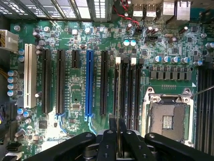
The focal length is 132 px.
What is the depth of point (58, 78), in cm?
18.0
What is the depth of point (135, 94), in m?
0.189
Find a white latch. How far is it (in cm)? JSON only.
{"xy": [117, 60], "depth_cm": 17.2}
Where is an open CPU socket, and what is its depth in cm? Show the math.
Location: (169, 121)
Edges: (142, 115), (192, 117)
Span in the image = sqrt((192 - 142)^2 + (117 - 115)^2) = 50 px
Physical span: about 7.6 cm
Distance from the camera = focal length * physical span / span in the image = 132 * 7.6 / 50 = 20.1 cm
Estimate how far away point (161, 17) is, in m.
0.170
